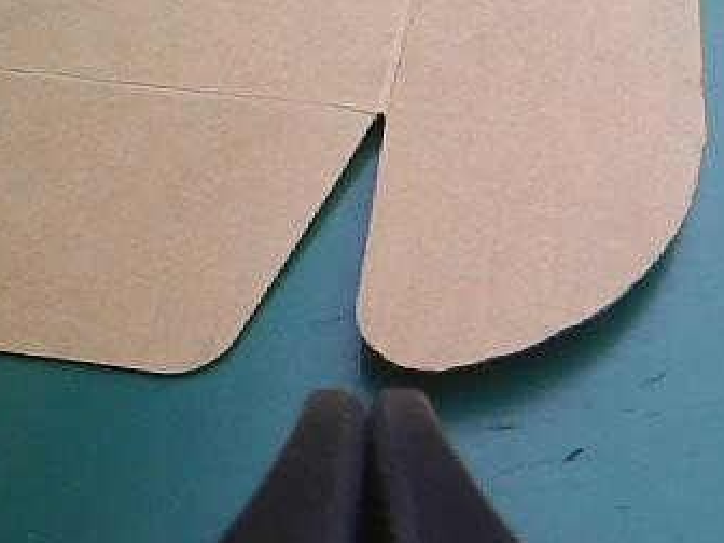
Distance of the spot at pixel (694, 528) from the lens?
254 mm
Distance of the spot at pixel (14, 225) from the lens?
304 mm
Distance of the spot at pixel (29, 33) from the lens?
346 mm
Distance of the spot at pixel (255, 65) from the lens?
337 mm
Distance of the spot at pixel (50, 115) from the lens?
327 mm
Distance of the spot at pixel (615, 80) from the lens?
332 mm
